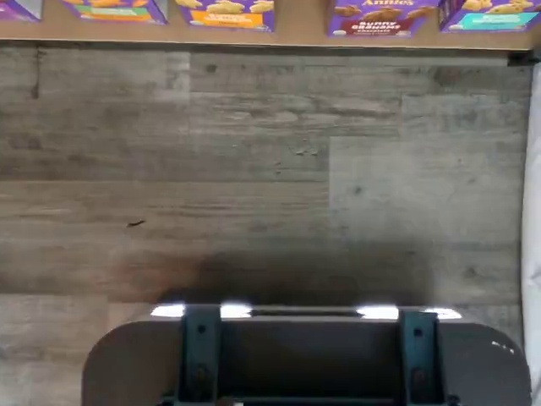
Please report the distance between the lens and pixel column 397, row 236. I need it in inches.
35.6in
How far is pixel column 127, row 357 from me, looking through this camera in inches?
22.3in
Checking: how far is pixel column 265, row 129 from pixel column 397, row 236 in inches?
11.9in
